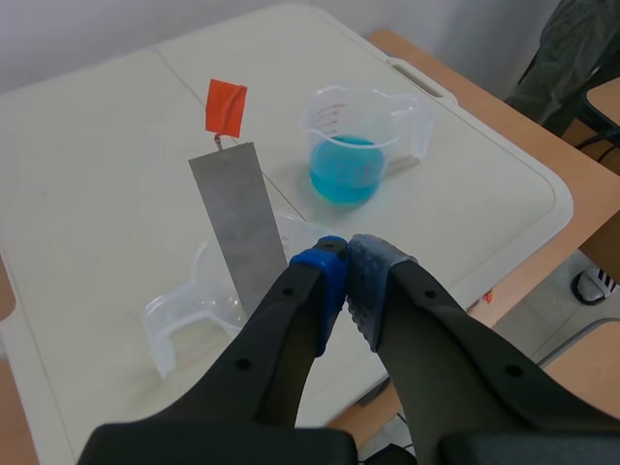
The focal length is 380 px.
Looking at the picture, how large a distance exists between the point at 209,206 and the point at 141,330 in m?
0.132

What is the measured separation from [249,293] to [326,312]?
203mm

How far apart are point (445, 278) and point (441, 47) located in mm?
950

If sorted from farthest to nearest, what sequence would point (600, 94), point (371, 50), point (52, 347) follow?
1. point (600, 94)
2. point (371, 50)
3. point (52, 347)

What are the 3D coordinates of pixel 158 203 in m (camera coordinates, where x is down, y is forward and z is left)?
(-0.037, 0.386, 0.158)

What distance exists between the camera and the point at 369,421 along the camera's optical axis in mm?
488

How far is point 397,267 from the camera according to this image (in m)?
0.088

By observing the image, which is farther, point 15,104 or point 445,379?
point 15,104

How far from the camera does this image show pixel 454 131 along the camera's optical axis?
46.3 centimetres

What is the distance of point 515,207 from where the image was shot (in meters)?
0.398

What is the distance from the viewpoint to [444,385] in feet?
0.218

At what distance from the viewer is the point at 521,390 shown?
0.172 feet

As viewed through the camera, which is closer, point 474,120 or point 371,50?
point 474,120

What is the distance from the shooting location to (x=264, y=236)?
282 mm

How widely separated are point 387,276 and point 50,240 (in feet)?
1.237

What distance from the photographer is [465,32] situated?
1072 mm

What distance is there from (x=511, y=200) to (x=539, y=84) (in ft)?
3.180

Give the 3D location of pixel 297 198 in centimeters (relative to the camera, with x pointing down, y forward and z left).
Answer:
(-4.4, 39.6, 1.6)

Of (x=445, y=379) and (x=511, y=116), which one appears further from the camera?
(x=511, y=116)

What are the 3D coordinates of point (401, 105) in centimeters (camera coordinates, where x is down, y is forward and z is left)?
(-13.2, 37.1, -8.6)

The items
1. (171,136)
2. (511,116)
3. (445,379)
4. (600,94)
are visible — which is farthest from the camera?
(600,94)

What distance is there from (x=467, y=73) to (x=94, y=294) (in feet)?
4.188

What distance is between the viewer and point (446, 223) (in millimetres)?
384
